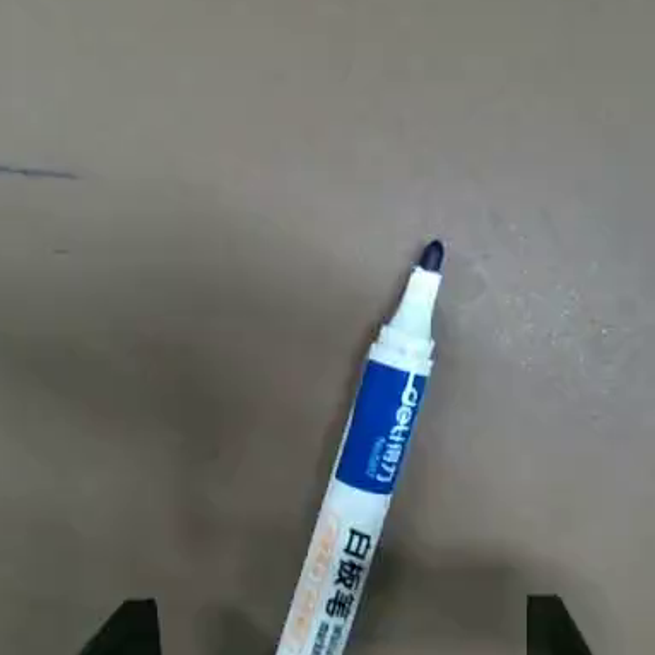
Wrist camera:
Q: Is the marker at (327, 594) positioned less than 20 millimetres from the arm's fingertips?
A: yes
